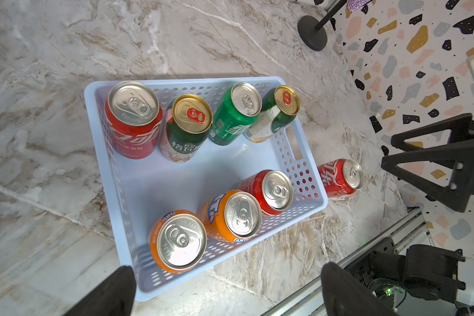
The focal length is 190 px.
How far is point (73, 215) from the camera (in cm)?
26.8
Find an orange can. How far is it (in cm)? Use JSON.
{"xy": [229, 215], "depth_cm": 23.8}
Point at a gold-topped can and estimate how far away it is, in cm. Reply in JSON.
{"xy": [281, 100], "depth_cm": 32.3}
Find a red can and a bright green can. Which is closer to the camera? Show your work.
Red can: pixel (340, 173), depth ≈ 34.9 cm
Bright green can: pixel (239, 109), depth ≈ 28.5 cm
Comparison: 28.5 < 34.9
Answer: bright green can
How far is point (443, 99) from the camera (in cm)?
54.2
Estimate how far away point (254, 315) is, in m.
0.334
